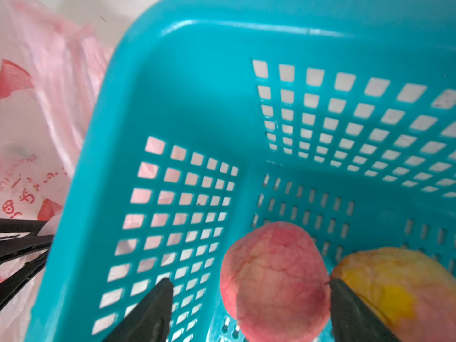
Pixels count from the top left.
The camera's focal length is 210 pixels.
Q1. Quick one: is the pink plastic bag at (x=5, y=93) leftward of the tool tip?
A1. yes

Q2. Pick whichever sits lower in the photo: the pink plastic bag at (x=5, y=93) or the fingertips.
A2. the fingertips

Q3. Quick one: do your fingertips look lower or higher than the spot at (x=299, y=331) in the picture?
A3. higher

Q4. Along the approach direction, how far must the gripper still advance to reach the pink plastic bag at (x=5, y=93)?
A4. 198 millimetres

